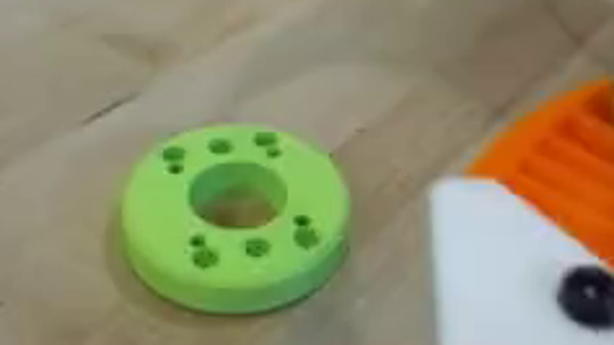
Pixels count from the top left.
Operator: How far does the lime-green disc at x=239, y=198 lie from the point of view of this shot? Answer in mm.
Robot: 389 millimetres.
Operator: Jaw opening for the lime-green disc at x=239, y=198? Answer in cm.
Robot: 8.6 centimetres.
